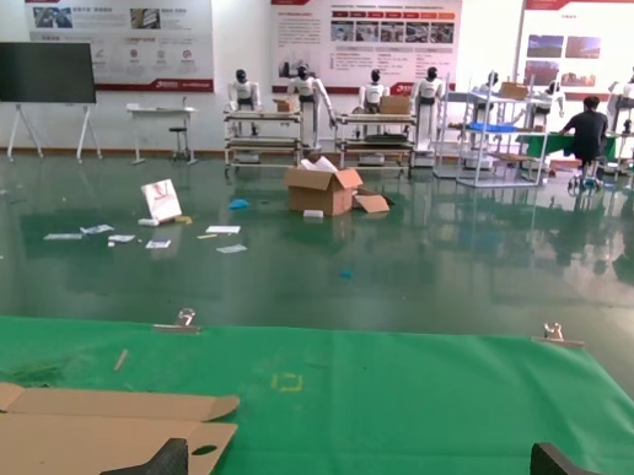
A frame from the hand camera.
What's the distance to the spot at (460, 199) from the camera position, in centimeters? Around 570.3 cm
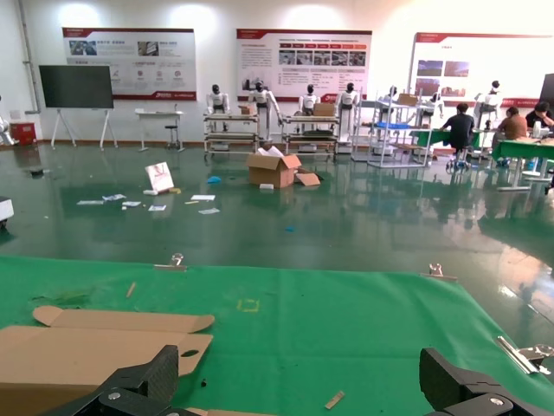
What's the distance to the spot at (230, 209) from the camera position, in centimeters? Around 392.7 cm
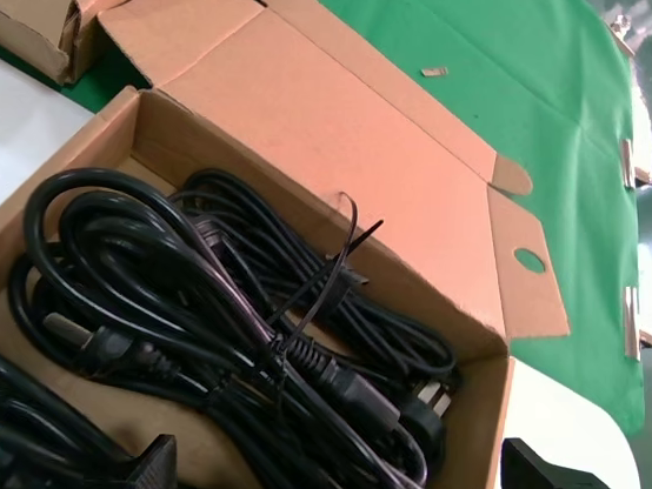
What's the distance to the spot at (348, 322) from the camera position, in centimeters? Around 25.2 cm
